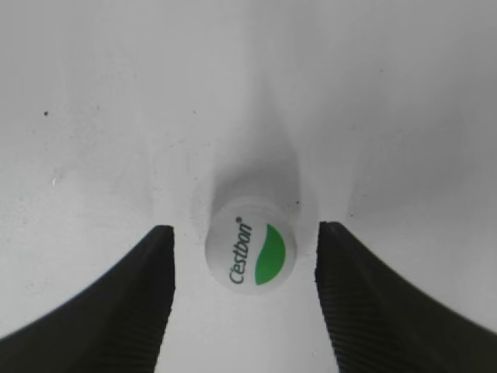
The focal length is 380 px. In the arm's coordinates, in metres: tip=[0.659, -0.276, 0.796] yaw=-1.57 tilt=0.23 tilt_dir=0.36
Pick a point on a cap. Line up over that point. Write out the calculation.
Cap: pixel (251, 242)
Where the gripper would land: (246, 251)
Offset right in the image ≈ 0.002 m
Offset up in the image ≈ 0.004 m
Image right, in the arm's axes = (cos(yaw), sin(yaw)) = (cos(-1.57), sin(-1.57)) = (0.001, -1.000)
Image up, in the arm's axes = (-sin(yaw), cos(yaw)) = (1.000, 0.001)
Move = offset right · image right + offset up · image up = 0.002 · (0.001, -1.000) + 0.004 · (1.000, 0.001) = (0.004, -0.002) m
New position = tip + move = (0.659, -0.276) + (0.004, -0.002) = (0.663, -0.278) m
Distance to move = √(0.004² + (-0.002)²) = 0.004 m
Lined up before moving (within 0.02 m)? 0.004 < 0.02, so yes
